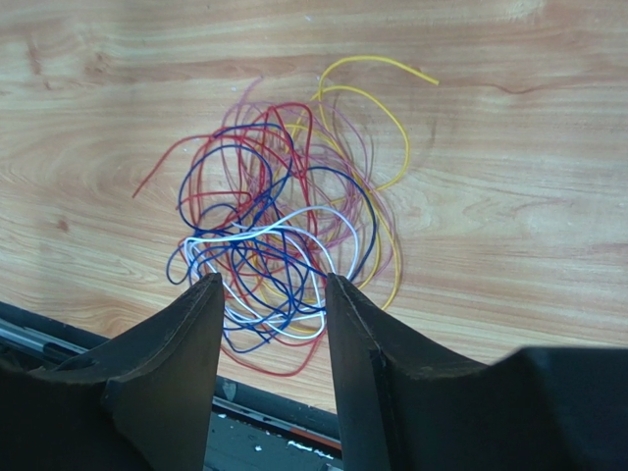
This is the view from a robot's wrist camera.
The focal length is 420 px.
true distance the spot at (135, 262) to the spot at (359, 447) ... 14.1 inches
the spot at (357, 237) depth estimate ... 11.8 inches
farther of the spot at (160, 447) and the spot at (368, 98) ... the spot at (368, 98)
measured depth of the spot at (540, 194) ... 10.3 inches
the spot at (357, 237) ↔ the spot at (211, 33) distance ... 7.6 inches
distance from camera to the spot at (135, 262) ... 15.5 inches
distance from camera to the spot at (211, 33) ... 12.5 inches
